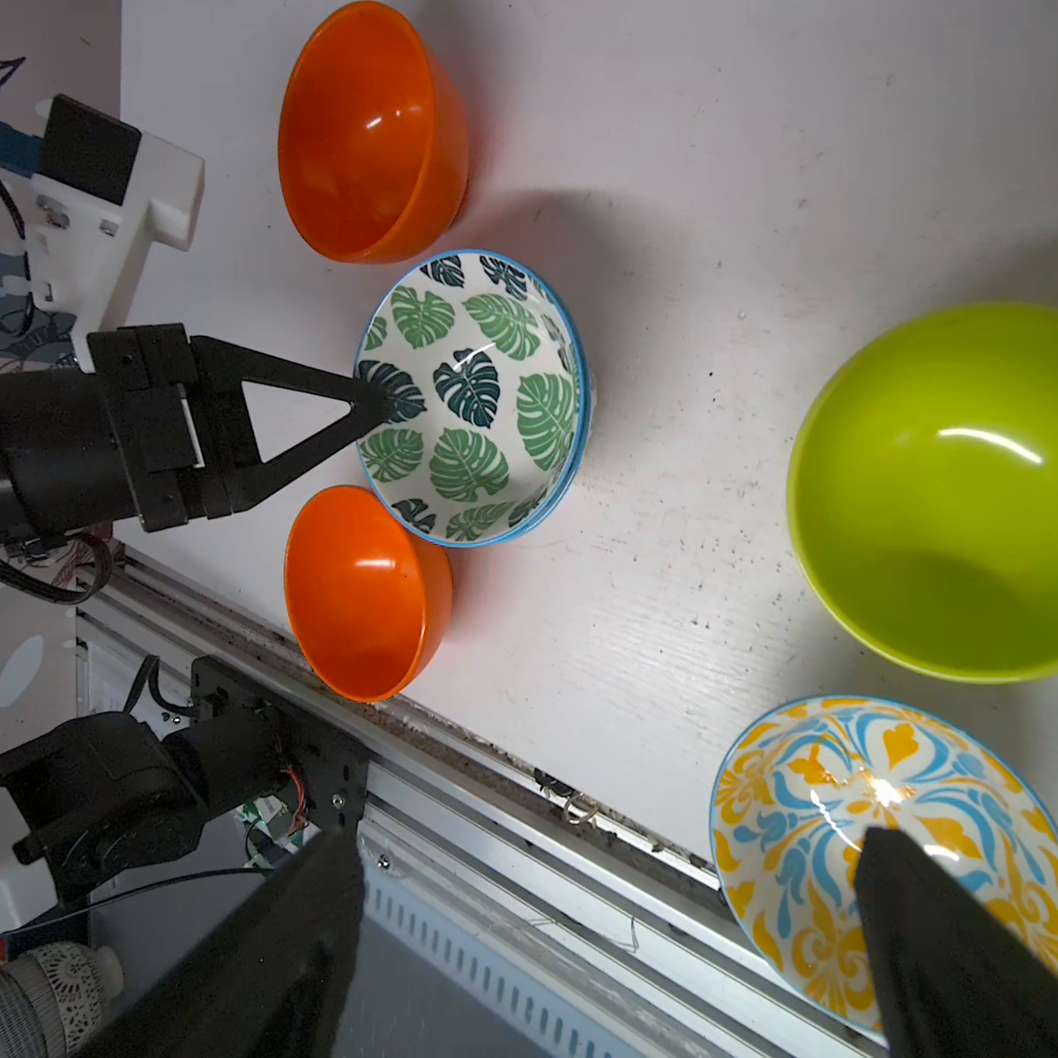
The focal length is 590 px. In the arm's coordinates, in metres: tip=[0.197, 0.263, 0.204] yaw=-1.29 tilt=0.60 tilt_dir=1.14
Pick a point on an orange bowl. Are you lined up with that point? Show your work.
Orange bowl: pixel (373, 145)
Where the gripper would land, going straight down: (810, 612)
Error right in the image ~ -0.236 m
Error up in the image ~ 0.224 m
Image right, in the arm's axes = (cos(yaw), sin(yaw)) = (cos(-1.29), sin(-1.29)) = (0.277, -0.961)
Image up, in the arm's axes = (-sin(yaw), cos(yaw)) = (0.961, 0.277)
Move = error right * image right + error up * image up = -0.236 * (0.277, -0.961) + 0.224 * (0.961, 0.277) = (0.150, 0.289) m
New position = tip + move = (0.197, 0.263) + (0.150, 0.289) = (0.347, 0.552) m
Distance to move = sqrt(0.150**2 + 0.289**2) = 0.326 m
Lined up (within 0.02 m)? 0.326 >= 0.02, so no
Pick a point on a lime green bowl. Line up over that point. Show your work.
Lime green bowl: pixel (996, 475)
Where the gripper would land, going straight down: (810, 612)
Error right in the image ~ 0.066 m
Error up in the image ~ 0.058 m
Image right, in the arm's axes = (cos(yaw), sin(yaw)) = (cos(-1.29), sin(-1.29)) = (0.277, -0.961)
Image up, in the arm's axes = (-sin(yaw), cos(yaw)) = (0.961, 0.277)
Move = error right * image right + error up * image up = 0.066 * (0.277, -0.961) + 0.058 * (0.961, 0.277) = (0.074, -0.047) m
New position = tip + move = (0.197, 0.263) + (0.074, -0.047) = (0.271, 0.216) m
Distance to move = sqrt(0.074**2 + (-0.047)**2) = 0.088 m
Already lined up (within 0.02 m)? 0.088 >= 0.02, so no
